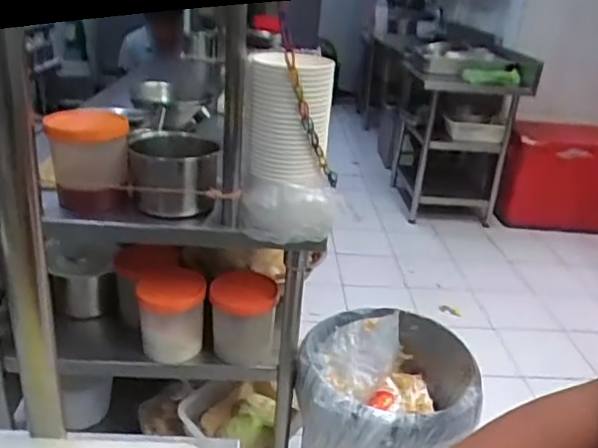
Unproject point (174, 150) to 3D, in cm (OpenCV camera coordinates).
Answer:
(-24.6, -14.5, 109.5)

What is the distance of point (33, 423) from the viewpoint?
0.507 metres

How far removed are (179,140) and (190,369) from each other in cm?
47.0

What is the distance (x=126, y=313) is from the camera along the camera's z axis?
129.2cm

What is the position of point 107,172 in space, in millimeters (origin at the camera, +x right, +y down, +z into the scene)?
(-345, -93, 998)

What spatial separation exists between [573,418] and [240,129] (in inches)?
29.87

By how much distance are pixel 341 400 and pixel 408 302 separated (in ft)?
5.196

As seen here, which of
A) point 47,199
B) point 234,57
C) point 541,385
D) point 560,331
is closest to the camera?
point 234,57

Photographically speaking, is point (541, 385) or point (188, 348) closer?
point (188, 348)

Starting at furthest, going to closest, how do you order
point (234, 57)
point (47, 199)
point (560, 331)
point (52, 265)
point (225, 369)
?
point (560, 331)
point (52, 265)
point (225, 369)
point (47, 199)
point (234, 57)

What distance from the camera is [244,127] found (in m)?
0.980

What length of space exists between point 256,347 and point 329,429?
24.6 cm

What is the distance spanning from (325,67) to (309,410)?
632mm

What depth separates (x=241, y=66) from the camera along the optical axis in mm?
931

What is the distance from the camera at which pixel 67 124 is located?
0.967 meters

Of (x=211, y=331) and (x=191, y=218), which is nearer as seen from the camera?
(x=191, y=218)

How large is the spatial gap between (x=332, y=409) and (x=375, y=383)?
0.172 metres

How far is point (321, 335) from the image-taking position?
1260 millimetres

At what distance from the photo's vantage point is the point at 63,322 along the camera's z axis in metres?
1.208

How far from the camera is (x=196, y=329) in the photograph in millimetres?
1153

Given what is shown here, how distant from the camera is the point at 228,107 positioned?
958 mm

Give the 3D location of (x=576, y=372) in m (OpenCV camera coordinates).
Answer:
(1.111, 0.596, 2.219)
